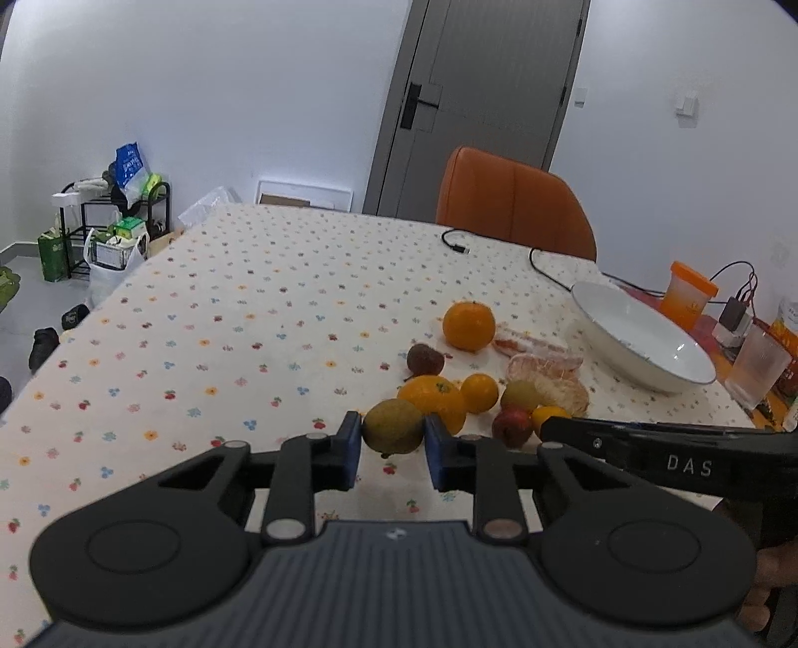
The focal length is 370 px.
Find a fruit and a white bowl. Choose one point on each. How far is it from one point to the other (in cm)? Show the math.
Fruit: at (469, 325), depth ~ 28.7 cm
White bowl: at (633, 336), depth ~ 40.5 cm
Gap across the image ~ 24.5 cm
Depth gap = 40.5 - 28.7 = 11.8 cm
Distance = sqrt(gap across the image**2 + depth gap**2) = sqrt(24.5**2 + 11.8**2) = 27.2 cm
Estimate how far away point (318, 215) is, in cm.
54.4
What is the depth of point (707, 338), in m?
0.55
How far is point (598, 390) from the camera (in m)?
0.29
